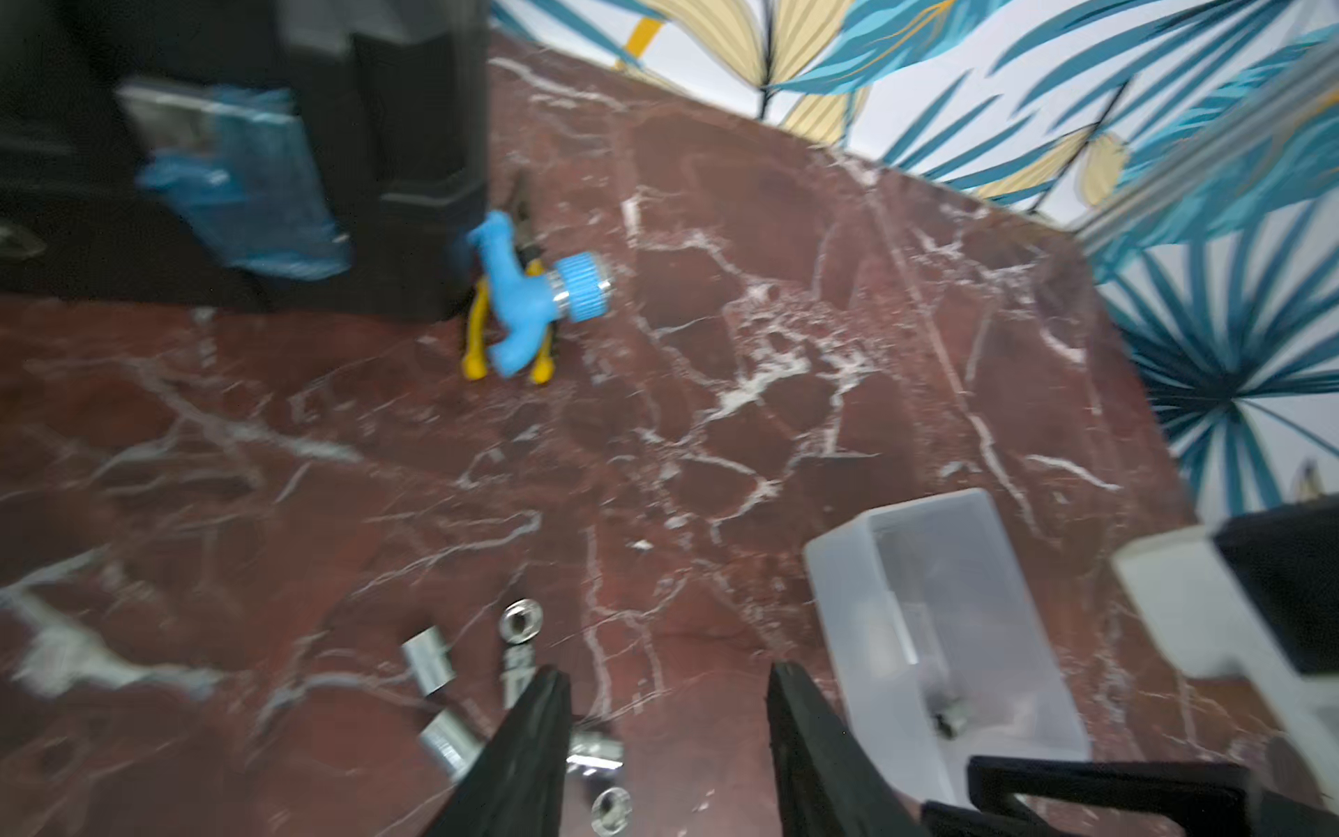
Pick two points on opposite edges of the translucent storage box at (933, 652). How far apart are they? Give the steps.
True span: about 12.5 cm
Edges: (841, 690), (1035, 611)
Span in pixels = sqrt((1035 - 841)^2 + (690 - 611)^2) = 209 px
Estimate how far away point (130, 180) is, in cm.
16.5
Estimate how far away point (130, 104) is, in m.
0.144
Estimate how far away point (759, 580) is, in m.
0.306
